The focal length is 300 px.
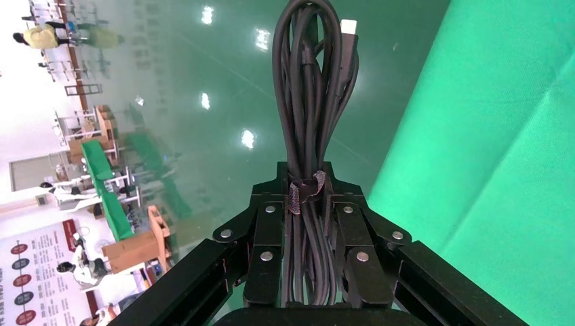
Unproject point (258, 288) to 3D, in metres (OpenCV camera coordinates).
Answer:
(-0.008, 0.034, 0.083)

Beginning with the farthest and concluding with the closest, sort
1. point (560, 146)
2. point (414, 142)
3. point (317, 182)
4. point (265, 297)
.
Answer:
point (414, 142) > point (560, 146) > point (317, 182) > point (265, 297)

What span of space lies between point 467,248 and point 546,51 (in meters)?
0.222

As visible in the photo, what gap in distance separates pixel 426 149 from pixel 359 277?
1.026 feet

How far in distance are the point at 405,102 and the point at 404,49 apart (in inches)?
2.42

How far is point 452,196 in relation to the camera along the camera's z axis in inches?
13.74

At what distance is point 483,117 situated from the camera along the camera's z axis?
301 mm

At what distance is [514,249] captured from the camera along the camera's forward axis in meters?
0.315

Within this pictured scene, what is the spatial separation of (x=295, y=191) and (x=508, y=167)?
0.268 metres

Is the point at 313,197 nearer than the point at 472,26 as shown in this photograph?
Yes

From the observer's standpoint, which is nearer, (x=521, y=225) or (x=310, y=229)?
(x=310, y=229)

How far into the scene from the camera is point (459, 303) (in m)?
0.080

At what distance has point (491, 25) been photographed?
27.5cm

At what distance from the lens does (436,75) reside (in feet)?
1.066

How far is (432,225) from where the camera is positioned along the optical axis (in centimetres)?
37.9

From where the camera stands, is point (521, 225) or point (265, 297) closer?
point (265, 297)

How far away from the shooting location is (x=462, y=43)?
29.8cm

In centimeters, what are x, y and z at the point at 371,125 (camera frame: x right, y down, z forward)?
(11.5, -5.7, 40.6)

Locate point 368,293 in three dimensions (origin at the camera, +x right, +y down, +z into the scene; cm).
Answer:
(2.2, 3.5, 8.1)

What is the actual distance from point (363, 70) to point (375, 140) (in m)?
0.095

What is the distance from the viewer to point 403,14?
33.2 centimetres

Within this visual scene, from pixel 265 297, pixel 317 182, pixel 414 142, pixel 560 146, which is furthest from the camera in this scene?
pixel 414 142

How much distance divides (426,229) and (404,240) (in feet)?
1.052
